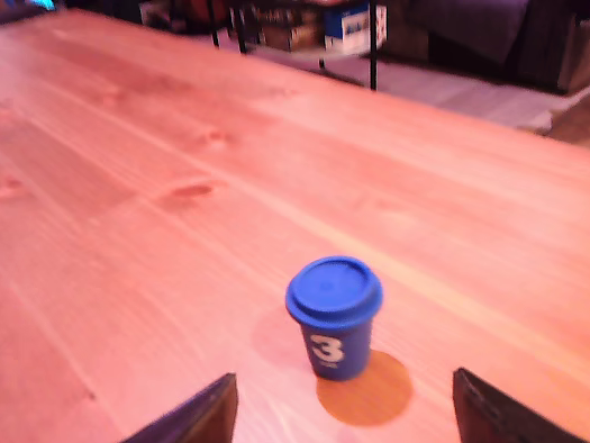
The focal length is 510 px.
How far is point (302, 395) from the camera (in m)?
0.199
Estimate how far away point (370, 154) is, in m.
0.358
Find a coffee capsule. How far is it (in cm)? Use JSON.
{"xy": [333, 321], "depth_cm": 17.7}
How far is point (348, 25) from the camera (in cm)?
217.9
